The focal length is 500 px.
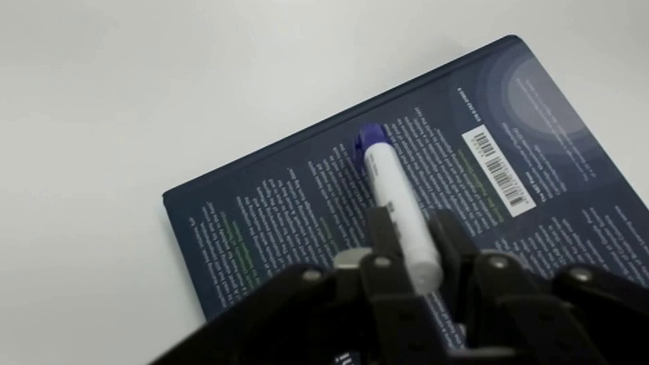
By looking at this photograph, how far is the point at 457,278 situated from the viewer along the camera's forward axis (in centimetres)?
14.1

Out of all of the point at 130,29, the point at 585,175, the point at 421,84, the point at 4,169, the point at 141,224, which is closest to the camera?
the point at 585,175

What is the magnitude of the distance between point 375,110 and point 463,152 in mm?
57

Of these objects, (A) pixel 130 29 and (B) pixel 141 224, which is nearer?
(B) pixel 141 224

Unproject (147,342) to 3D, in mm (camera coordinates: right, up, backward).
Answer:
(-109, -98, -305)

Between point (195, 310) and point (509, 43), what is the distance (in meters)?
0.254

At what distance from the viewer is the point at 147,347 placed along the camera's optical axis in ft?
0.998

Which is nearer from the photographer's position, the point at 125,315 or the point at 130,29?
the point at 125,315

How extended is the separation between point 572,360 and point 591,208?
0.680 ft

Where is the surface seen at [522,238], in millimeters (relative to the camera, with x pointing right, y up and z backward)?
(105, -29, -264)

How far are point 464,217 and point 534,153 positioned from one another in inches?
2.18

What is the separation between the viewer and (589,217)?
264 mm

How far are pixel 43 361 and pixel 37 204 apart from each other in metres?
0.105

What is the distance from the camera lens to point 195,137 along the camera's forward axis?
1.143 feet

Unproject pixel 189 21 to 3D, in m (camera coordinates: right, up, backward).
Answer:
(-0.103, 0.124, -0.381)

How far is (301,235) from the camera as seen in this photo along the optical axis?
275mm

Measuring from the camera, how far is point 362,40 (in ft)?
1.186

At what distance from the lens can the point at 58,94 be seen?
371 mm

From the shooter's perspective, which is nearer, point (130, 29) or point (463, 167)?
point (463, 167)

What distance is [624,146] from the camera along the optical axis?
318mm

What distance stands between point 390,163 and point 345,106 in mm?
151

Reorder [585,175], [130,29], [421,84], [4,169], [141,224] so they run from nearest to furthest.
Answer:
[585,175], [421,84], [141,224], [4,169], [130,29]

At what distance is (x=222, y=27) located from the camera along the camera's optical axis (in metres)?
0.377
